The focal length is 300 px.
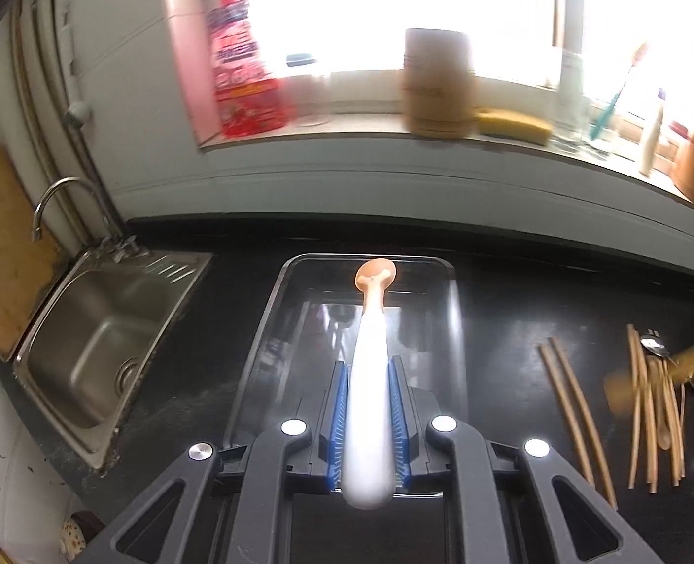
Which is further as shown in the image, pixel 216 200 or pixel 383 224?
pixel 216 200

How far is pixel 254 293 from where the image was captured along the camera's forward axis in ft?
1.368

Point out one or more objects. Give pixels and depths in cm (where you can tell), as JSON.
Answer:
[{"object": "white-handled spoon", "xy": [369, 368], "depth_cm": 11.7}, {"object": "steel sink", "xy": [102, 338]}, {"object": "blurred wooden spoon", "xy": [674, 372]}, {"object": "clear plastic tray", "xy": [264, 328]}]

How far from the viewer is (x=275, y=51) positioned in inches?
12.76

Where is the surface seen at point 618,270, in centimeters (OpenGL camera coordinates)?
(45.8, 2.5, -35.9)

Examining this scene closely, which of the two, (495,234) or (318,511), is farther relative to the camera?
(495,234)

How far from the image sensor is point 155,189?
1.648 ft

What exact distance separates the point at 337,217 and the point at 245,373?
274 millimetres

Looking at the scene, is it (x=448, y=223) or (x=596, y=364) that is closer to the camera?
(x=596, y=364)

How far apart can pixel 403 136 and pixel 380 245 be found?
17.1 centimetres

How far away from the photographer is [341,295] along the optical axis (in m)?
0.392

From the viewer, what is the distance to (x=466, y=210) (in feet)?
1.314

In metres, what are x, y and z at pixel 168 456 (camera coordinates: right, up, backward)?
(-0.205, -0.193, -0.257)

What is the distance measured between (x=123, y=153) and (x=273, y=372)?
533 millimetres

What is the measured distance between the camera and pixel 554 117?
0.308 m

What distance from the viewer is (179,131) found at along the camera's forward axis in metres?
0.398

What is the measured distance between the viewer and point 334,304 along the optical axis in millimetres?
383

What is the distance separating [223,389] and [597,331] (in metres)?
0.489
